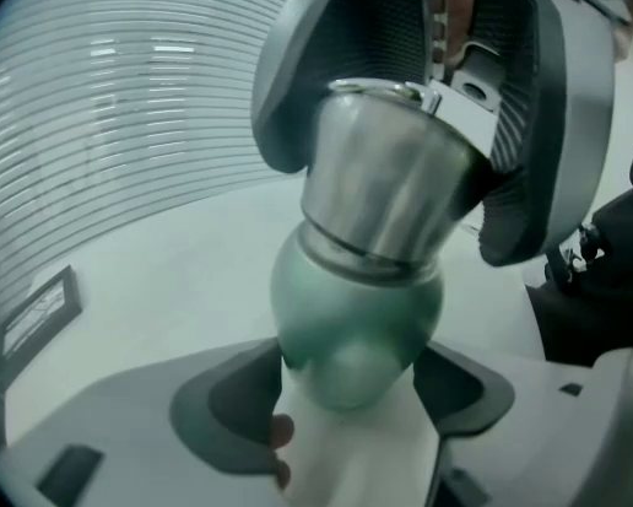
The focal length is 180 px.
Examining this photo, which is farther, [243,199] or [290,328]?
[243,199]

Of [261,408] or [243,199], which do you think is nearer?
[261,408]

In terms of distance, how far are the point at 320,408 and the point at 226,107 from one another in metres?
0.502

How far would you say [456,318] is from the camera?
145 millimetres

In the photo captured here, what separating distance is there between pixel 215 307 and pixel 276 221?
0.180 metres

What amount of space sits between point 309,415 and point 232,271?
0.157 meters

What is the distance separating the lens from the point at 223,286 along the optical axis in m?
0.181

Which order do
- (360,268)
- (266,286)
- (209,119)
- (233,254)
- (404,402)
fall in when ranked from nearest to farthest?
(360,268) < (404,402) < (266,286) < (233,254) < (209,119)

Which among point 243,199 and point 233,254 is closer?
point 233,254

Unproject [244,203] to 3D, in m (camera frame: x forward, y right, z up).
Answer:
(0.370, -0.149, 0.102)

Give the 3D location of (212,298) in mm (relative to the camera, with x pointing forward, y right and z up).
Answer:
(167, -99, -43)

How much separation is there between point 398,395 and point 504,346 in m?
0.124

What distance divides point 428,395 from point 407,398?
0.055 meters

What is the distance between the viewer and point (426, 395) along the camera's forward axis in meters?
0.062

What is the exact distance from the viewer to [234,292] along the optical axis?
0.176 m

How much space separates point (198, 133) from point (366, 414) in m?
0.491

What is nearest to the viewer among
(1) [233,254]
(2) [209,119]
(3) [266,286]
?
(3) [266,286]

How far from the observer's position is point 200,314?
0.496ft

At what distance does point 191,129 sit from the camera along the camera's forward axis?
30.1 centimetres

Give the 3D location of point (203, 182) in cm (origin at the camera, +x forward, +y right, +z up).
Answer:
(37.1, -25.3, 15.3)

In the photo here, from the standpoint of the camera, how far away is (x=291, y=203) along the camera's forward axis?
37.9 centimetres

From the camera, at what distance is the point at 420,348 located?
6.3 centimetres

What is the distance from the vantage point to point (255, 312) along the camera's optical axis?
0.521ft
